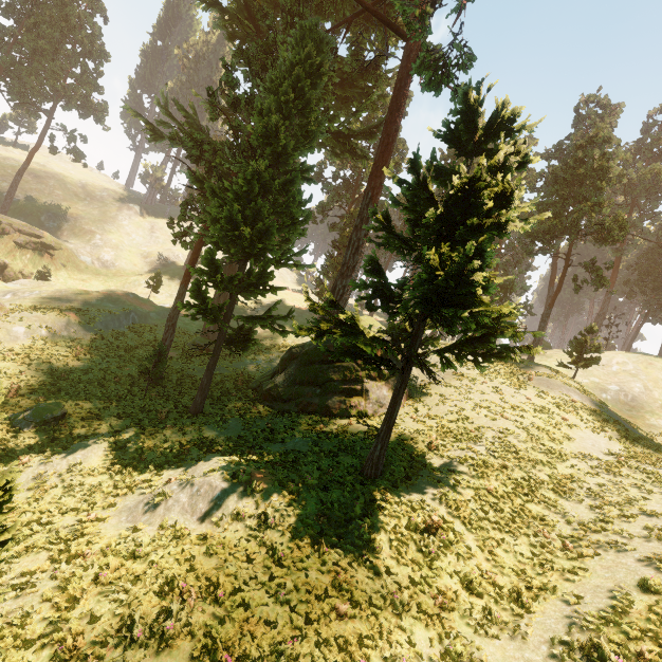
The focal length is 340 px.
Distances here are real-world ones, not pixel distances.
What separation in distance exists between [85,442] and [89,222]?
6032 cm

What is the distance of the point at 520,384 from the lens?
24258 millimetres

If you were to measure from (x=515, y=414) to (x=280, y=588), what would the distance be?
1713cm

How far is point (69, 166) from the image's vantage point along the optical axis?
7878cm

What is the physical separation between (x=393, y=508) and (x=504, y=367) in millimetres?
21294

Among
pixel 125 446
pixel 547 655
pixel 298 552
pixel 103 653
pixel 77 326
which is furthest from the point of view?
pixel 77 326

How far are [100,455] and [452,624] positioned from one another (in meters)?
15.8

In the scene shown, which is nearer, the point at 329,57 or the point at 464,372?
the point at 329,57

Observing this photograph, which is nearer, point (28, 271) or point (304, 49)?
point (304, 49)

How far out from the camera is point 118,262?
190 feet

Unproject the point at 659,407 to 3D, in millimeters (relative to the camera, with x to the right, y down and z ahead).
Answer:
(30775, 7195, 31414)

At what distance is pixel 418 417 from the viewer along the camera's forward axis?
20.7 meters

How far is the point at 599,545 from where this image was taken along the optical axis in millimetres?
11449

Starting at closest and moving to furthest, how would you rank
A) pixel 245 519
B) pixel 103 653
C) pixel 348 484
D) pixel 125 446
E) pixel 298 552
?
1. pixel 103 653
2. pixel 298 552
3. pixel 245 519
4. pixel 348 484
5. pixel 125 446

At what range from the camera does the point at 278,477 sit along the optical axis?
13.1 metres

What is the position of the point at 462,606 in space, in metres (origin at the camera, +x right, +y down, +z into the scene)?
(3.72, 7.77, 9.55)

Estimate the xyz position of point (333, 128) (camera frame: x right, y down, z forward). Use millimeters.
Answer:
(247, -16967, 28277)

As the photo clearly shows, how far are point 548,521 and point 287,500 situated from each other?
10037mm

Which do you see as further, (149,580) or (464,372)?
(464,372)

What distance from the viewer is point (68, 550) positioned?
10229 mm

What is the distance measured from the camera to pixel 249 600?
8395 mm

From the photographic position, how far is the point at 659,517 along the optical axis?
40.6ft

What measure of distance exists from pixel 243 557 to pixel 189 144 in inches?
1043
